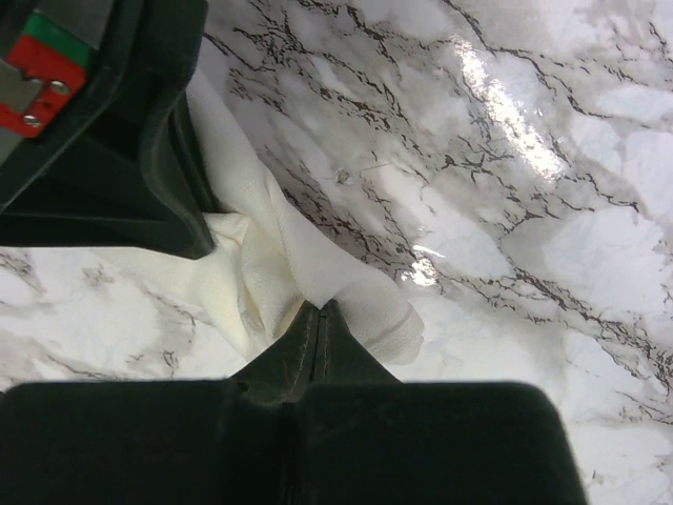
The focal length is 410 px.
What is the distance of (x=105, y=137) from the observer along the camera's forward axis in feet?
0.302

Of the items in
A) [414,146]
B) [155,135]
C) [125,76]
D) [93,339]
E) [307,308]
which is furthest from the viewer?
[93,339]

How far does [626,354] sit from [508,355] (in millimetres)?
55

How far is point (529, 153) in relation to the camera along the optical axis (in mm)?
157

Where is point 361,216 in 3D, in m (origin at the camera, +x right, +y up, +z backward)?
(0.009, 0.017, -0.178)

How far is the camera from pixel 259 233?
150mm

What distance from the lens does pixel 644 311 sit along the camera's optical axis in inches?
7.36

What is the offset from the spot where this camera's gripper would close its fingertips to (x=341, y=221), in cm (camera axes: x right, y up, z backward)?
(0.7, 3.4, -3.2)

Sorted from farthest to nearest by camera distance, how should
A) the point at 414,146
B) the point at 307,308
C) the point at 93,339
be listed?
1. the point at 93,339
2. the point at 414,146
3. the point at 307,308

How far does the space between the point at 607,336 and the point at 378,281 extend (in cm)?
13.0

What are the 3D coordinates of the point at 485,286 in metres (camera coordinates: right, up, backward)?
(0.067, -0.015, -0.190)

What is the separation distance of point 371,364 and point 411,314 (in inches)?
2.55

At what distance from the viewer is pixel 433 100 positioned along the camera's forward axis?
151 millimetres

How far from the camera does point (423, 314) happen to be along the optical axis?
0.660 ft

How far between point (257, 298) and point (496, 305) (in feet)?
0.375

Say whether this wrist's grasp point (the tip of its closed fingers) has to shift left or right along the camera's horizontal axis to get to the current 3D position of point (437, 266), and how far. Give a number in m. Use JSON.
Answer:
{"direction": "right", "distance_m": 0.051}

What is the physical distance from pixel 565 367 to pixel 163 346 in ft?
0.709

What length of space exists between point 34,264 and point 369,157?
18.3 cm

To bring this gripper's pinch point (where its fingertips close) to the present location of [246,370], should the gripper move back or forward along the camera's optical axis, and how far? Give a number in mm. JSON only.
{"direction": "back", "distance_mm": 64}

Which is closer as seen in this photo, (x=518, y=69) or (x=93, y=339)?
(x=518, y=69)

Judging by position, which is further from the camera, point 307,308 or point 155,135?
point 307,308

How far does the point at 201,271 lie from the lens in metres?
0.182

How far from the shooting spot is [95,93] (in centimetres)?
6.1

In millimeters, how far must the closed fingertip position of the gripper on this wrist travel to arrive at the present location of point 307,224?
31

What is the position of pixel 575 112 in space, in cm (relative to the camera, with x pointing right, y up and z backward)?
(8.6, 5.2, -14.8)

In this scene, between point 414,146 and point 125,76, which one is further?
point 414,146

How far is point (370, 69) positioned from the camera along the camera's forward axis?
5.85 inches
